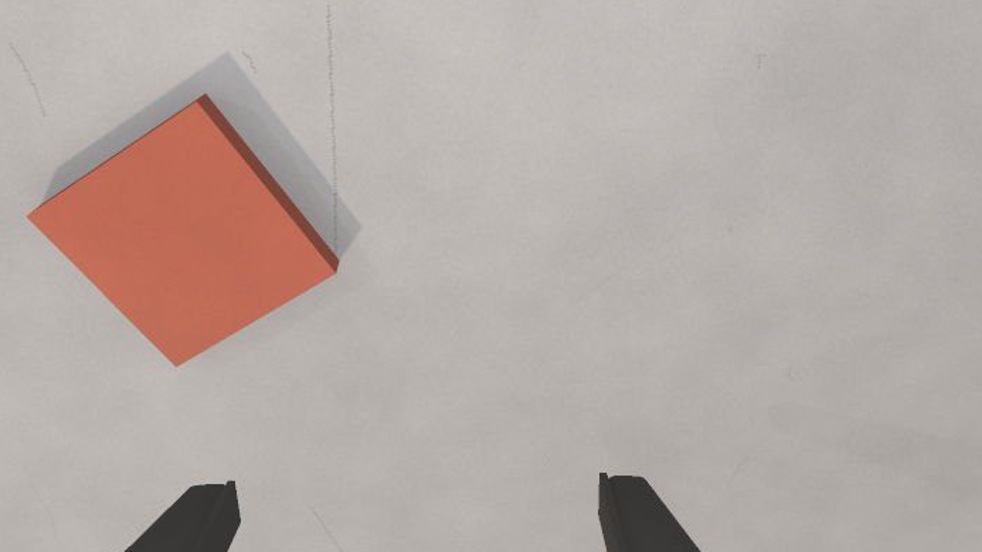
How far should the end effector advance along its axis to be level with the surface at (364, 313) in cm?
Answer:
7.5 centimeters
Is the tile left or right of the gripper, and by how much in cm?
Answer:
5.4 centimeters left
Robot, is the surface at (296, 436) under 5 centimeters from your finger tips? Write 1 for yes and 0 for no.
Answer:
0
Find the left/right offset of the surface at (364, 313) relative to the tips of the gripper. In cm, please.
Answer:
1.9 centimeters left
